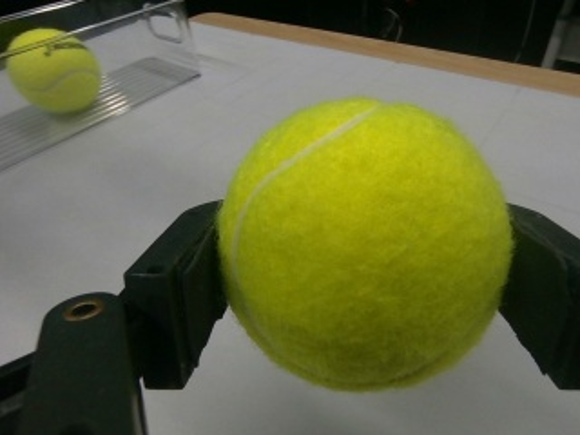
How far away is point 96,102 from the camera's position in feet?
1.100

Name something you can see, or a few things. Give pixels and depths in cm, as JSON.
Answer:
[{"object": "yellow tennis ball", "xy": [367, 243], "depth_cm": 5.4}]

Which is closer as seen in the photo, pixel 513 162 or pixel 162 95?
pixel 513 162

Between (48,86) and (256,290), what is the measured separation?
316 millimetres

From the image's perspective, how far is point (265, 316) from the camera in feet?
0.205

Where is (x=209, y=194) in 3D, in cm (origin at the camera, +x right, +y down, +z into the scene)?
(-5.1, -1.5, 26.0)

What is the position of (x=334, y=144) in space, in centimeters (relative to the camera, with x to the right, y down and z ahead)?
(0.7, -1.1, 5.9)

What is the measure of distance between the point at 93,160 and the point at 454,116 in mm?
276

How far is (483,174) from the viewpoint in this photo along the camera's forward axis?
0.200 ft

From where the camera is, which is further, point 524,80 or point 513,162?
point 524,80

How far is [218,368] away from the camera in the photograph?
172mm

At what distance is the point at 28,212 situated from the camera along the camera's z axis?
0.871ft

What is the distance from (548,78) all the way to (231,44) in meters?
0.336

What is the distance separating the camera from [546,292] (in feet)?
0.231

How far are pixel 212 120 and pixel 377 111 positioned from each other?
11.27 inches

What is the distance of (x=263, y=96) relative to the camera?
1.162 ft

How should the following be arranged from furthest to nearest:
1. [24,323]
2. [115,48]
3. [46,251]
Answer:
[115,48] → [46,251] → [24,323]

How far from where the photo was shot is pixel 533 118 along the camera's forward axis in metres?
0.288
